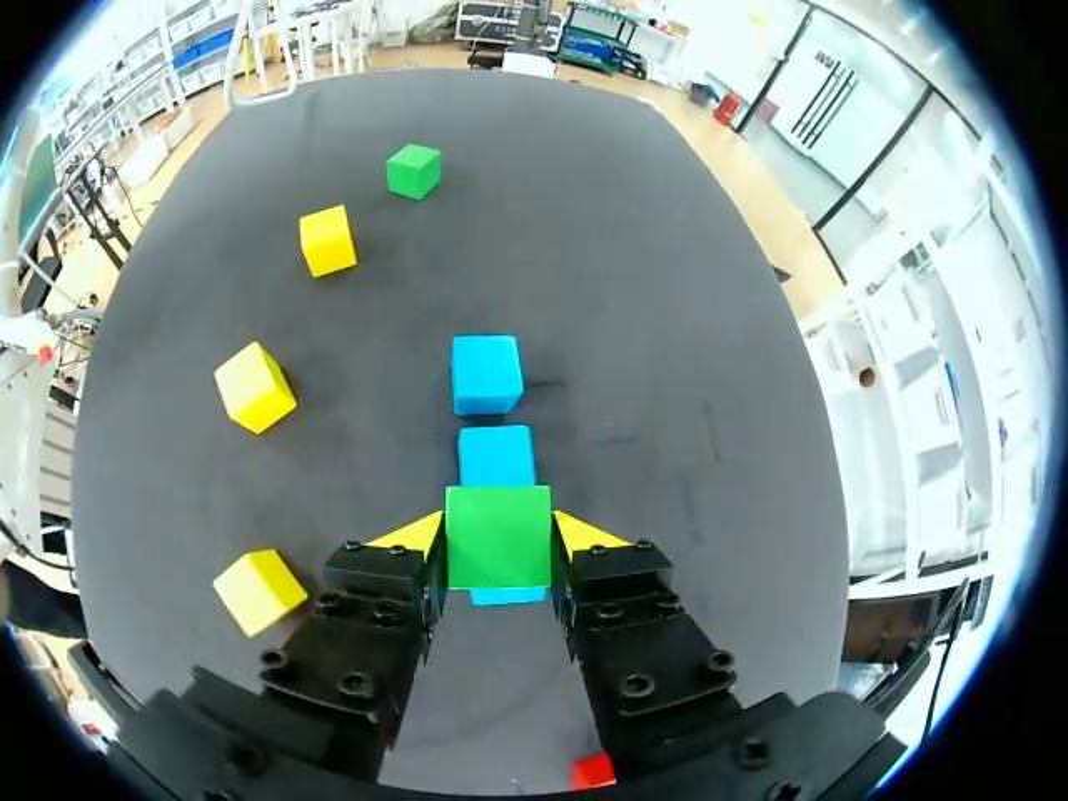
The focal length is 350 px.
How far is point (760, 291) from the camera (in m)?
0.255
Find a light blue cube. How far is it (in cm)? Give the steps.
Position in the image: (488, 371)
Endpoints: (453, 375), (521, 375)
Apparent span = 521 - 453 = 68 px
Physical span ≈ 3.0 cm
Depth = focal length * physical span / apparent span = 350 * 3.0 / 68 = 15.4 cm
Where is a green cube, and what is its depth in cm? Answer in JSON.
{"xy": [498, 526], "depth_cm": 8.9}
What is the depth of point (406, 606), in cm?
6.0
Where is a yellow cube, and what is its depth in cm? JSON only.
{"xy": [257, 588], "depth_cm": 10.1}
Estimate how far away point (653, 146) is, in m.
0.323
